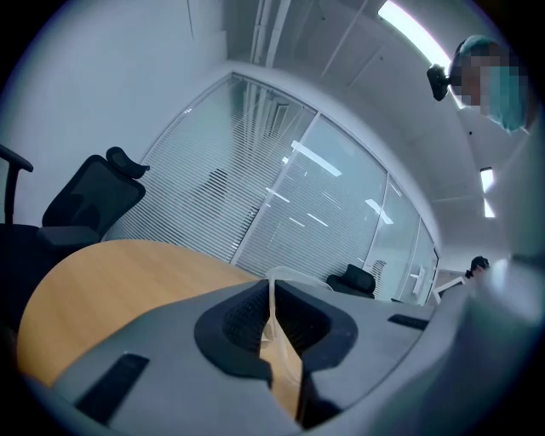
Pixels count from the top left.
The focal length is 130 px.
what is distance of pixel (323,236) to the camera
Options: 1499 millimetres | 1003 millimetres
1003 millimetres
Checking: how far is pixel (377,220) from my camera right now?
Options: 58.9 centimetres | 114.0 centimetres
114.0 centimetres
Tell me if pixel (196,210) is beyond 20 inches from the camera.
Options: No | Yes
Yes
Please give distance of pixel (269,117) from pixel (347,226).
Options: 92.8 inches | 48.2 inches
48.2 inches
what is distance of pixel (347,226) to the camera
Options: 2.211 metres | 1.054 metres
1.054 metres
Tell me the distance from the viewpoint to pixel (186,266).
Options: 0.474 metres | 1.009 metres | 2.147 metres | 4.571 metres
0.474 metres
